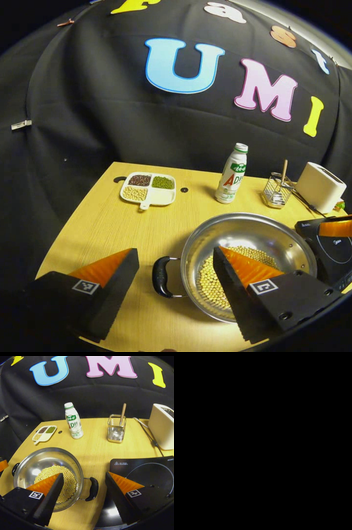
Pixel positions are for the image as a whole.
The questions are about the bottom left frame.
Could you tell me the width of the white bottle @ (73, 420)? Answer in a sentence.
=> The width across the white bottle @ (73, 420) works out to 6.2 centimeters.
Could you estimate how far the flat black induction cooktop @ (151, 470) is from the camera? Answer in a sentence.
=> The flat black induction cooktop @ (151, 470) has a depth from the camera of 18.6 centimeters.
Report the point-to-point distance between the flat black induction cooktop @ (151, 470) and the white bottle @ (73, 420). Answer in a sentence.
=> The Euclidean distance from the flat black induction cooktop @ (151, 470) to the white bottle @ (73, 420) measures 38.4 centimeters.
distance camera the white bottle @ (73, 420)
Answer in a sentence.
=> The distance between the lens and the white bottle @ (73, 420) is 37.5 centimeters.
